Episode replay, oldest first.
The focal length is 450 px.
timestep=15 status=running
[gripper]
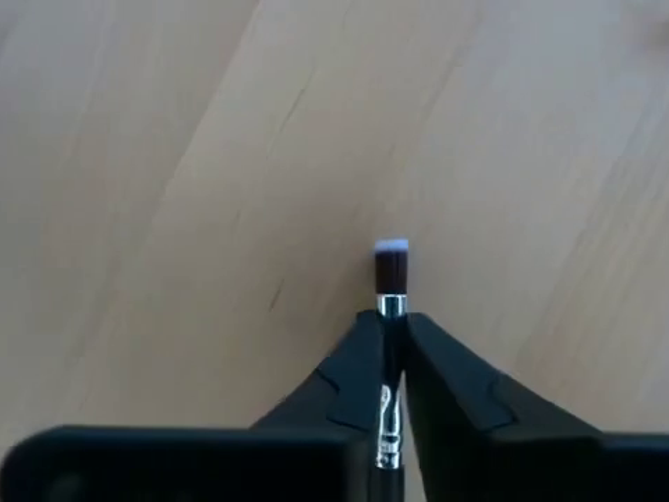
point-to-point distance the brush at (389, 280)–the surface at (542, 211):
36 mm
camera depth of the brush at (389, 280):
97 mm
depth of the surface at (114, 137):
91 mm
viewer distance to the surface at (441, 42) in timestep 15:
92 mm
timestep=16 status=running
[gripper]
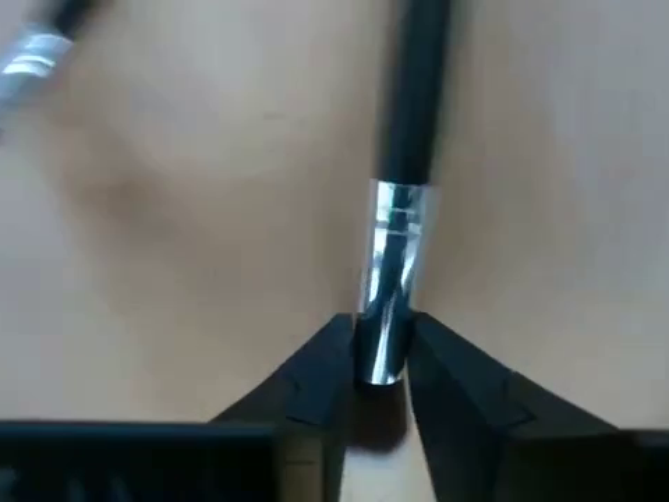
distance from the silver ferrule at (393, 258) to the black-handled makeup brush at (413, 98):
34 mm
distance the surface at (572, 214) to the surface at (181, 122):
101 mm
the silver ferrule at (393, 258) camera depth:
99 mm
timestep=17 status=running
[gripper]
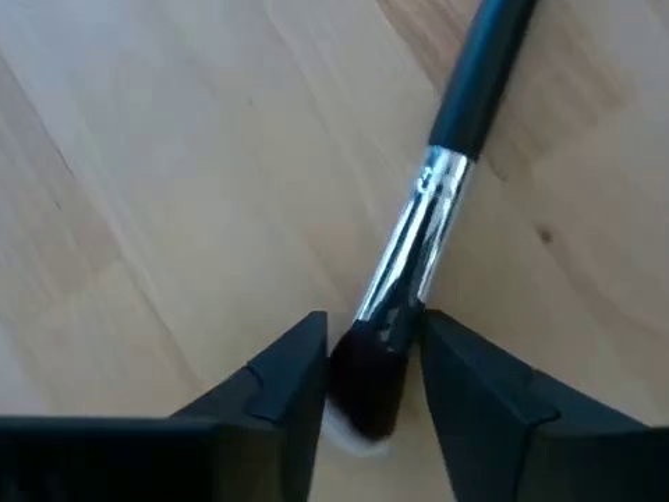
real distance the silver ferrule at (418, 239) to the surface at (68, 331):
110 mm
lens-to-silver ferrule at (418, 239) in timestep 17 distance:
101 mm
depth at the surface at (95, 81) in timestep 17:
132 mm
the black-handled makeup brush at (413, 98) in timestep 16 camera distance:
95 mm
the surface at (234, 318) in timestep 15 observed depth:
98 mm
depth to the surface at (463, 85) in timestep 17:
100 mm
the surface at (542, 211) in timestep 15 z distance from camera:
97 mm
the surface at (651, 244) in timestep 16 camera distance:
113 mm
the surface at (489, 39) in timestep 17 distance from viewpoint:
99 mm
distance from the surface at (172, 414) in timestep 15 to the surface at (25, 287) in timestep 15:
41 mm
